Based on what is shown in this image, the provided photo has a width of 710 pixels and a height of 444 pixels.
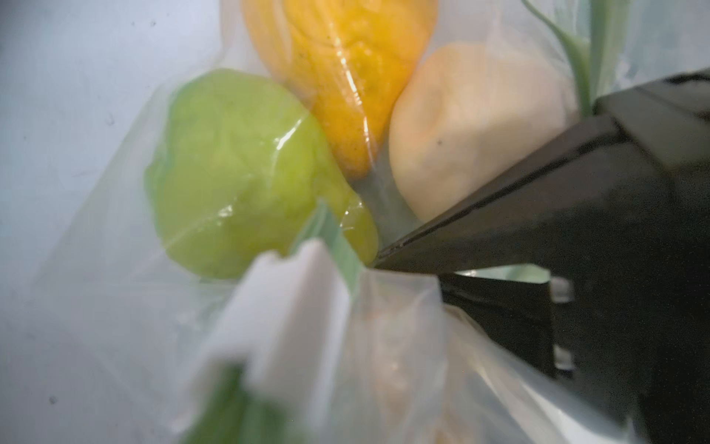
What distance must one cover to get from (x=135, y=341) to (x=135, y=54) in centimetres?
13.7

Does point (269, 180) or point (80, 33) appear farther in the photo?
point (80, 33)

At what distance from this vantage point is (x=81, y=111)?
124mm

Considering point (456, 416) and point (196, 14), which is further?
point (196, 14)

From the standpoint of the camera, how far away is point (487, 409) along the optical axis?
0.08 metres

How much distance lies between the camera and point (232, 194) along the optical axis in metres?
0.07

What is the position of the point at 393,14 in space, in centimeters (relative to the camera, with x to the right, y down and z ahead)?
(0.9, -7.2, 8.8)

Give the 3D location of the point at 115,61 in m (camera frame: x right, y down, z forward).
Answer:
(-0.131, -0.083, 0.129)

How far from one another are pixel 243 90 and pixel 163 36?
104mm

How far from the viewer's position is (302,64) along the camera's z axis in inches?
3.49

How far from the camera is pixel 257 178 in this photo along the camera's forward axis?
0.08m

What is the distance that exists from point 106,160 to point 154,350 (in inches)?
3.58

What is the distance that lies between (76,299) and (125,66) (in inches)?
4.37

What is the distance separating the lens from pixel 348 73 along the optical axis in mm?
91

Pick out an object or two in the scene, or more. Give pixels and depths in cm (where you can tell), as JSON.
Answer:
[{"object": "orange-yellow pear", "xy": [346, 65], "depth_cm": 8.9}, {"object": "green pear", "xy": [237, 173], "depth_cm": 7.5}, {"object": "cream pear", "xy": [472, 127]}]

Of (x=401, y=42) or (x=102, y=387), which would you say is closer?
(x=401, y=42)

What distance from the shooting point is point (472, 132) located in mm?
84

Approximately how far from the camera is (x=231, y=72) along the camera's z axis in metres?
0.08
